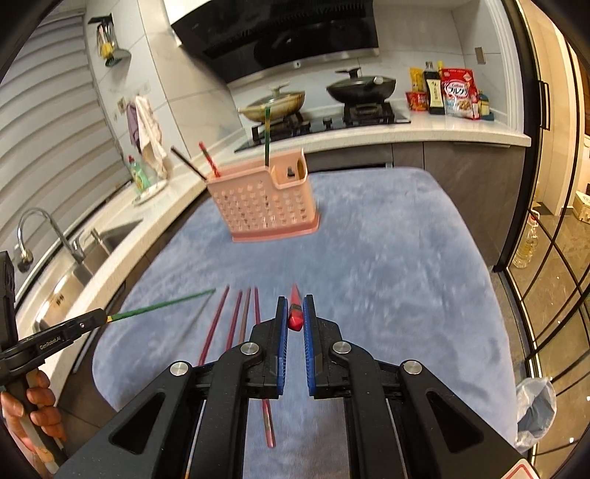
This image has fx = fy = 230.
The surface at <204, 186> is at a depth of 0.789 meters.
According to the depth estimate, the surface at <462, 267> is 0.275 meters from the camera.
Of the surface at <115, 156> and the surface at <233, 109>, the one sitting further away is the surface at <233, 109>.
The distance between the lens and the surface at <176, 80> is 0.729 meters.
